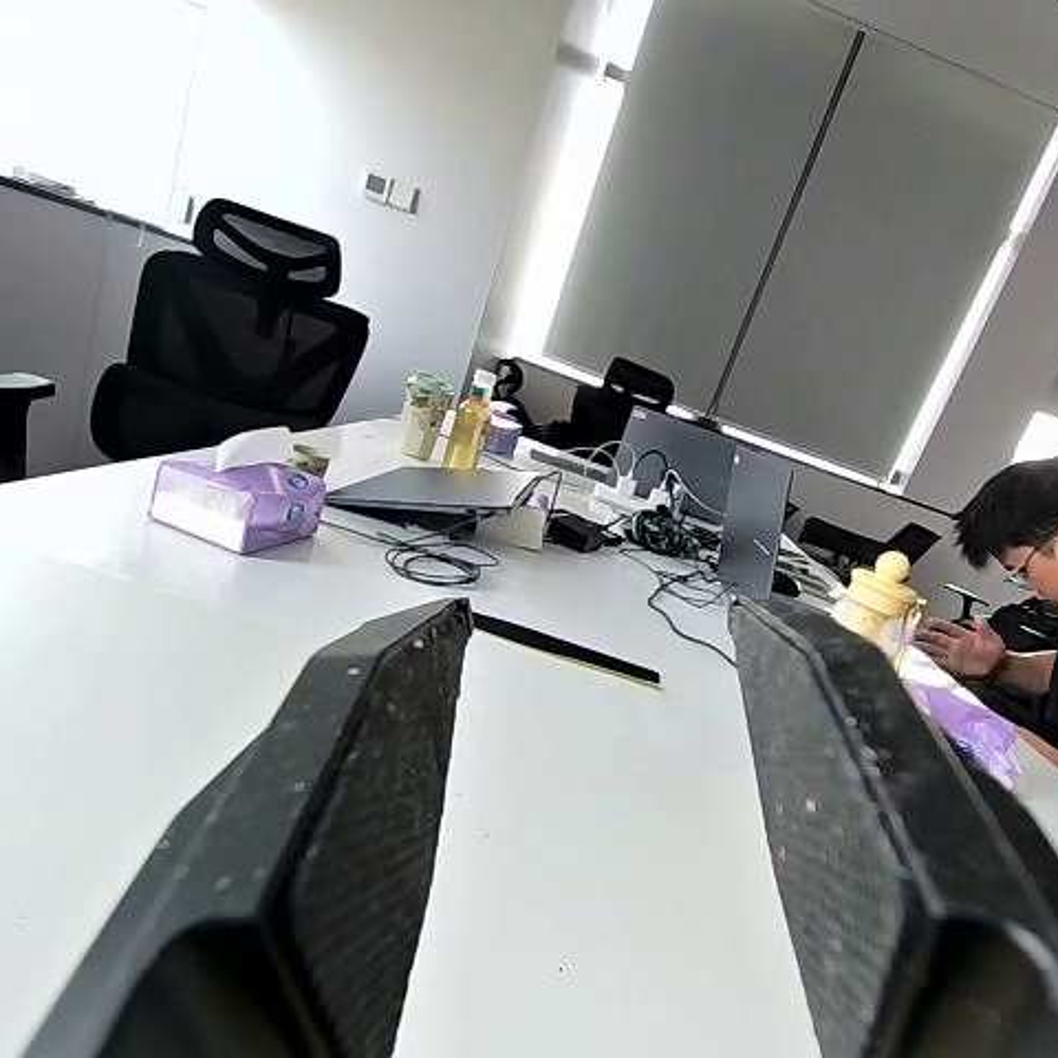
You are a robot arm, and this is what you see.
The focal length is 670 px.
**gripper aperture needed for the purple tissue box at (243, 508)? Give it in mm. Tell me briefly.**
Roughly 73 mm.

**If you measured straight from the purple tissue box at (243, 508) to the laptop at (763, 479) with a ruler, what would you get? Give it in mm. Tell me briefly.**
It's about 642 mm.

**Compute the depth of the laptop at (763, 479) in camera coordinates. Give it in mm. Tell me briefly.**
The camera is 918 mm from the laptop at (763, 479).

**From this vantage point, how far off is the purple tissue box at (243, 508)? Give it in mm. Tell me briefly.**
Depth: 587 mm.

